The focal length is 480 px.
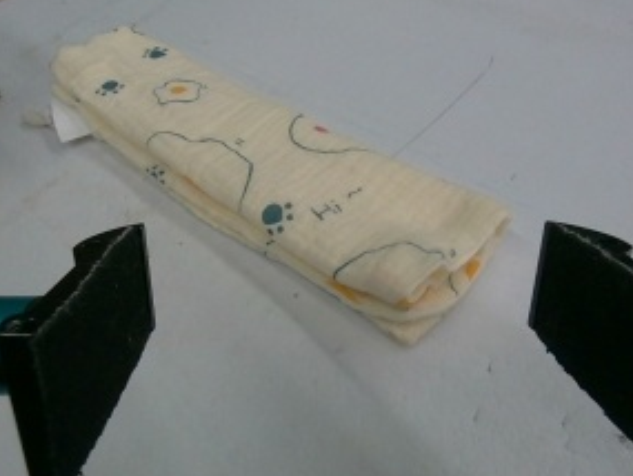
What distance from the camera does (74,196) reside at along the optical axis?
10.71 inches

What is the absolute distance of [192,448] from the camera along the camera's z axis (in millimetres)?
177

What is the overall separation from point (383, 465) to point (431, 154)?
0.153 meters

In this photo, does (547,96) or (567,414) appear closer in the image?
(567,414)

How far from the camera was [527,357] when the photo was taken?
0.598ft

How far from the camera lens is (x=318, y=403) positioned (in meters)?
0.181

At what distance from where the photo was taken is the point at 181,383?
0.193 metres

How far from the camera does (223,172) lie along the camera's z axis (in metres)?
0.228

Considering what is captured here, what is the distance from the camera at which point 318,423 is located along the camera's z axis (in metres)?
0.177

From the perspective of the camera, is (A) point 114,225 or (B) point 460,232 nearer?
(B) point 460,232

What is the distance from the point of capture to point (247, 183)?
0.724 feet

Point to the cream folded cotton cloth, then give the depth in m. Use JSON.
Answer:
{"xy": [287, 203], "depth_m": 0.210}

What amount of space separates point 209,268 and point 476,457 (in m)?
0.134

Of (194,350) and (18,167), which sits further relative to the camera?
(18,167)

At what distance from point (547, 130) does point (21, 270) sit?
0.282 metres

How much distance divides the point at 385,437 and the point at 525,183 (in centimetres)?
13.6

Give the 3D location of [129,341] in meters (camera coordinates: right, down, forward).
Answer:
(-0.035, 0.019, 0.088)

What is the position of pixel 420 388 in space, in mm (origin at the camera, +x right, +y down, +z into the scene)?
(38, 55, 180)
